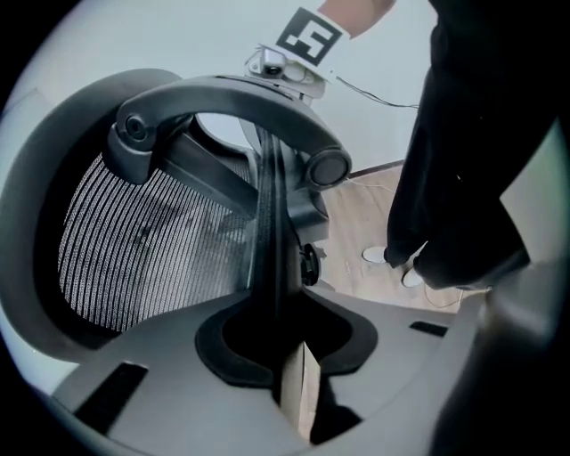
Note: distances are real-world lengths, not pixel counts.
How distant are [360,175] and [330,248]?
0.821 metres

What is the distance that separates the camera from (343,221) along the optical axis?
1.112 metres

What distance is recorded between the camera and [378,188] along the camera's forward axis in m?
1.107

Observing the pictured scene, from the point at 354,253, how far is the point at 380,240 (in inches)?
9.24

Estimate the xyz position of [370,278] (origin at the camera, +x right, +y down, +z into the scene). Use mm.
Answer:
(621, 377, 855)

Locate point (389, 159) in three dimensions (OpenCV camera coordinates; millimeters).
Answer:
(1081, -697, 1100)

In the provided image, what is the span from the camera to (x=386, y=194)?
1.052 meters

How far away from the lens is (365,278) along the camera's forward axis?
86.8 centimetres

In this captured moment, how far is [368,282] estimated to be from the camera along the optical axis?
848 millimetres

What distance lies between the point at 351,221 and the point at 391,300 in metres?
0.693

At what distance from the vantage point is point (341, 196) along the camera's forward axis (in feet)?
3.982

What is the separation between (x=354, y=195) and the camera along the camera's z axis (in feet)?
3.825

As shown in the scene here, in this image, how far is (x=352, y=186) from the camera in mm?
1216

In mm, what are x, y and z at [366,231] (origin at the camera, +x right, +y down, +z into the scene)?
(667, 34, 1005)

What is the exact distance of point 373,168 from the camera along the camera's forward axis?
115.6cm

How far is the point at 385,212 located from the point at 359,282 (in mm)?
635
